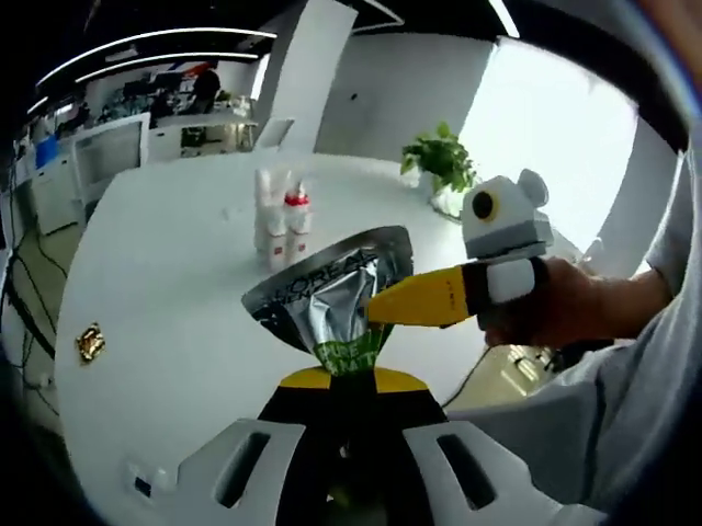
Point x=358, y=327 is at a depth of 10.6 centimeters.
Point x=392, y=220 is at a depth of 71.4 centimeters.
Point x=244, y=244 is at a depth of 43.1 centimeters.
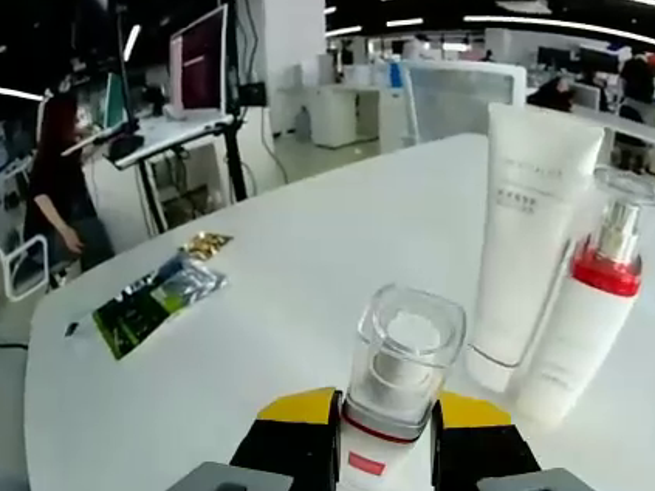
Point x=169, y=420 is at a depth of 20.3 centimeters.
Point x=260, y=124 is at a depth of 194.1 centimeters.
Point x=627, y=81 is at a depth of 218.9 centimeters.
